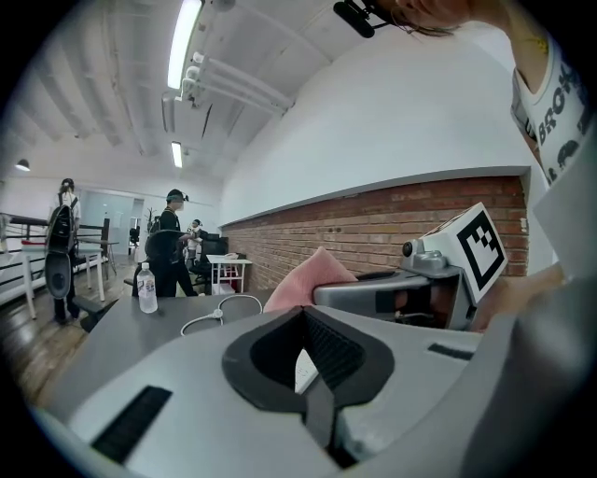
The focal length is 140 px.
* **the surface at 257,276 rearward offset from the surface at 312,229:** 741 mm.
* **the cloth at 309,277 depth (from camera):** 139 mm.
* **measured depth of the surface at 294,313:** 96 mm.
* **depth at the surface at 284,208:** 1413 mm.
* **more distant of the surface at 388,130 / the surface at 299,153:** The surface at 299,153.
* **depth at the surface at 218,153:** 3050 mm.
